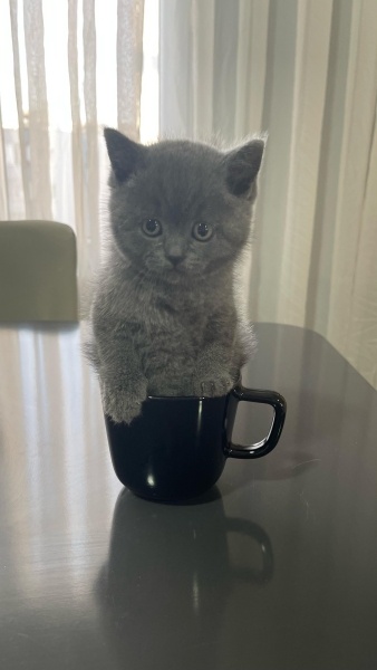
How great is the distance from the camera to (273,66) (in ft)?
5.26

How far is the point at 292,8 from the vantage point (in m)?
1.55

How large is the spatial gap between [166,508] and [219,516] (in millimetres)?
46

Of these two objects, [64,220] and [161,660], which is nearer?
[161,660]

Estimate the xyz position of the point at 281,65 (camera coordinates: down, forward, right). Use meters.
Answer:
(-0.76, 1.60, 0.26)

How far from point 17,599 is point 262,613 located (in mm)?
169

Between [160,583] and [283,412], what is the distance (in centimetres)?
18

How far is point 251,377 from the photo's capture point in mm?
819

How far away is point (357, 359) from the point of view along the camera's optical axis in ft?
5.94

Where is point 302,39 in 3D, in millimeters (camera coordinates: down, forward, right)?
(-813, 1558, 315)

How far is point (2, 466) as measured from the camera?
576mm

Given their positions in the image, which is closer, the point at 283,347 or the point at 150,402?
the point at 150,402

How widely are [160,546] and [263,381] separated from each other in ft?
1.31

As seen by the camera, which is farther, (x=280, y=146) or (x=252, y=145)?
(x=280, y=146)

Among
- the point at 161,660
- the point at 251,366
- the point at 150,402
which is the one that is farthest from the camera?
the point at 251,366

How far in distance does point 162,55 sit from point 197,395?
4.66ft

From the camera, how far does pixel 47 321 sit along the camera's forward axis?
105 centimetres

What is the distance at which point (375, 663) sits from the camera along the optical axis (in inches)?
13.6

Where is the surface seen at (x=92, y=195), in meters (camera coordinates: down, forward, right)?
(-0.41, 1.67, -0.29)

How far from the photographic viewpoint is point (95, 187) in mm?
1660

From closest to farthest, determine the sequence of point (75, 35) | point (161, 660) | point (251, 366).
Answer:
point (161, 660), point (251, 366), point (75, 35)

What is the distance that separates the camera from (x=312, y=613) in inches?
15.1

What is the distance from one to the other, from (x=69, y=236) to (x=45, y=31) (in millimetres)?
711
